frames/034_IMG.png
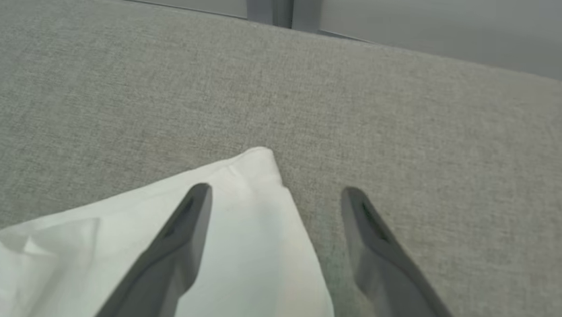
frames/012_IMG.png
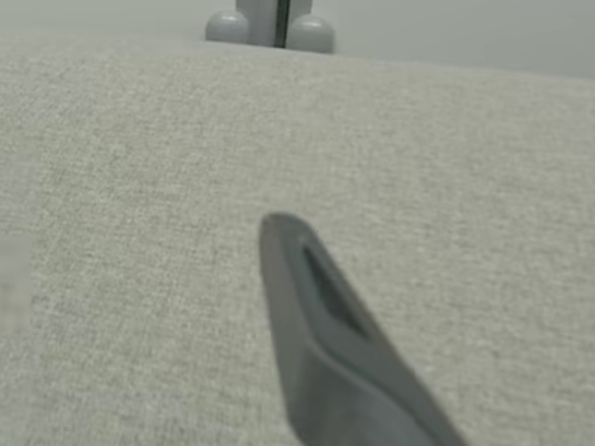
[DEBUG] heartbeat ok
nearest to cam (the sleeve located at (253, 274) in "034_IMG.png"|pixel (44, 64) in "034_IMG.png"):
The sleeve located at (253, 274) in "034_IMG.png"
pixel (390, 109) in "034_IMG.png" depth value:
162 millimetres
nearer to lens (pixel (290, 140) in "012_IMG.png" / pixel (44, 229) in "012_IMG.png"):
Pixel (44, 229) in "012_IMG.png"
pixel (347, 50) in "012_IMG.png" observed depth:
646 millimetres
